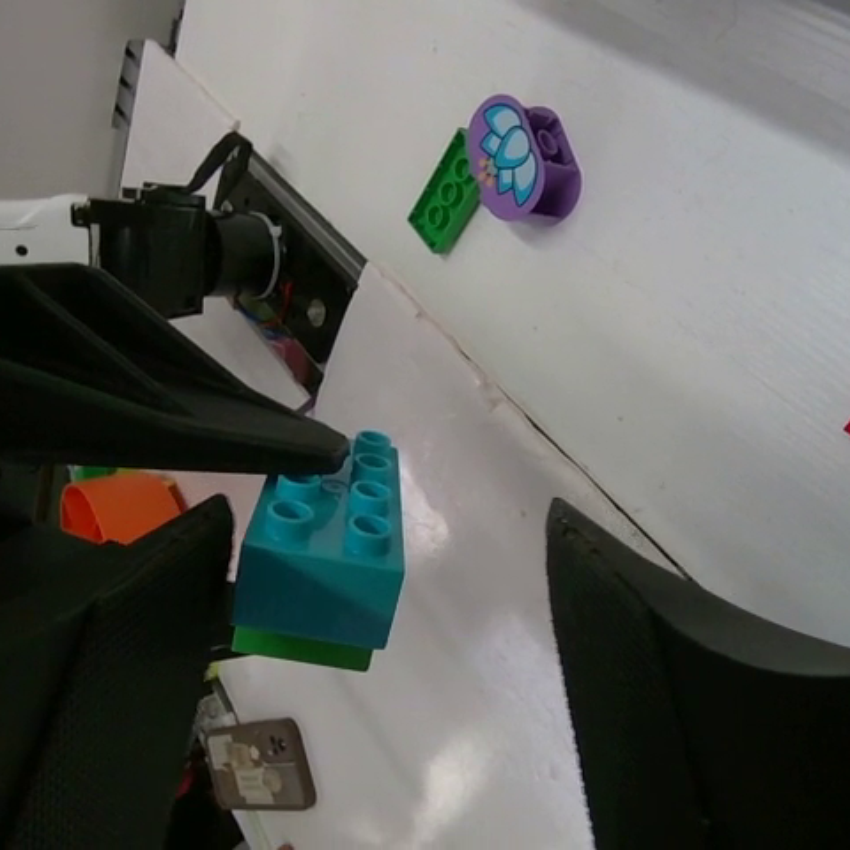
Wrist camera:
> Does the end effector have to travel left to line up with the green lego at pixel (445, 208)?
No.
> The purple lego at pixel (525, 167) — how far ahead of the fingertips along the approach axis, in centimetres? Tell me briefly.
22.8 cm or so.
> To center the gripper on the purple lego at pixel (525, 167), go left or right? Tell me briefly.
Right!
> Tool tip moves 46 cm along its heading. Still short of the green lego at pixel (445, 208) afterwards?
No.
